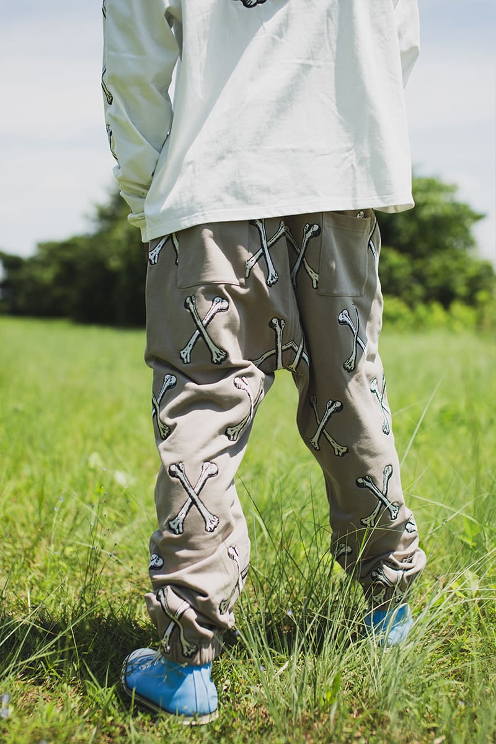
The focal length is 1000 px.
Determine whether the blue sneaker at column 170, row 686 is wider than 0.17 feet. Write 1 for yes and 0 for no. 1
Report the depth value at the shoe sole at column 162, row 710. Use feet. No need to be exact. 6
